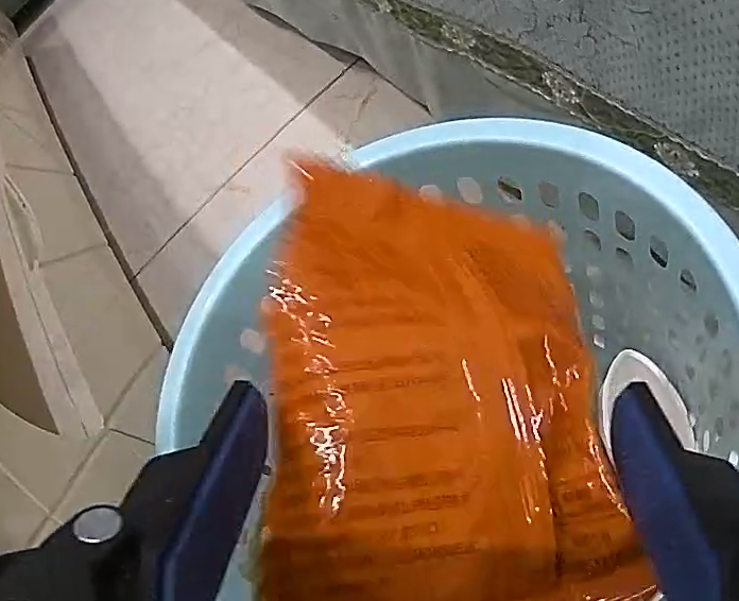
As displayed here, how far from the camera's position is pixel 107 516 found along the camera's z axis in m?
0.081

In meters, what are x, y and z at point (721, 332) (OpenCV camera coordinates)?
(0.141, 0.016, 0.237)

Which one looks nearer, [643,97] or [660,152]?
[643,97]

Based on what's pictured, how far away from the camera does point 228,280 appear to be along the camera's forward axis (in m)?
0.320

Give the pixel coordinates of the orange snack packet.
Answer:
(426, 441)

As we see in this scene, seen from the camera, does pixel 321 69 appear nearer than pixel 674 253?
No

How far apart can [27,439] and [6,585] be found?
20.6cm

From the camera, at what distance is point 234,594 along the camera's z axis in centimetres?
25.6

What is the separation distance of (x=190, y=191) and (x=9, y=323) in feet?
1.331

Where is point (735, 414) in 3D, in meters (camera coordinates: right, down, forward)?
(0.144, 0.049, 0.231)

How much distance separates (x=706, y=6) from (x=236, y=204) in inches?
22.23

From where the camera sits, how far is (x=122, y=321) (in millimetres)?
517

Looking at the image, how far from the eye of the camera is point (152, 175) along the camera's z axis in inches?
30.49

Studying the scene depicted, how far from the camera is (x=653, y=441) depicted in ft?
0.308

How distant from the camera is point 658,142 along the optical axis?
312 mm

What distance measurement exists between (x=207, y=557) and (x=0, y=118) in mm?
681

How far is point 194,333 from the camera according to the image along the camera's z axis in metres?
0.313

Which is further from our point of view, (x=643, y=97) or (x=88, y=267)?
(x=88, y=267)
